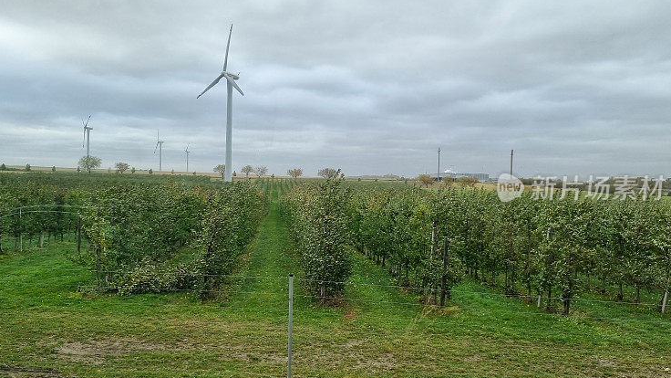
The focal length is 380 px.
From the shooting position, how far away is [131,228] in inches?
733

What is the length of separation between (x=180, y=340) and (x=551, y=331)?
12637 millimetres

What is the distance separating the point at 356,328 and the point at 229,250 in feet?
26.3

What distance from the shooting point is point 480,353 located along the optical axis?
1119 centimetres

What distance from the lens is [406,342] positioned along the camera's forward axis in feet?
39.1

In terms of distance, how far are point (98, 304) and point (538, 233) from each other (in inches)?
755

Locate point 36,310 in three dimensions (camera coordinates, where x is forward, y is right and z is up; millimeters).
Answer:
(14027, -11048, -4493)

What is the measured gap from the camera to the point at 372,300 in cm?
1718

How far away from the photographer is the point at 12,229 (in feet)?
90.8

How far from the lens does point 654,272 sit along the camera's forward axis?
58.4 feet

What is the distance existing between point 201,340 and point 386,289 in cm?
1057

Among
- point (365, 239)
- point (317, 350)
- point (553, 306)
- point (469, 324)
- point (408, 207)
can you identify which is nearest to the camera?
point (317, 350)

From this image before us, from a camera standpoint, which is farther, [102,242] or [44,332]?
[102,242]

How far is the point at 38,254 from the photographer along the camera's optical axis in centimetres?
2743

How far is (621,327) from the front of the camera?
47.6 feet

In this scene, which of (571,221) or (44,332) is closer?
(44,332)

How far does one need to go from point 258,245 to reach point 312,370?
2365 cm

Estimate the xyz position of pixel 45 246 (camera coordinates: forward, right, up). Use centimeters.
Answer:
(3086, -2358, -471)

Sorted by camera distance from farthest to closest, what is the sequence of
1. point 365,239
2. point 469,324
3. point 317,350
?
point 365,239
point 469,324
point 317,350

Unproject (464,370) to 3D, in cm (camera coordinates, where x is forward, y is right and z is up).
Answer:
(995, 337, -472)

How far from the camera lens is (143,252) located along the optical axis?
1935 cm

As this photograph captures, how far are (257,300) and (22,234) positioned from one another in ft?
80.8

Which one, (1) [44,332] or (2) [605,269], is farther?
(2) [605,269]
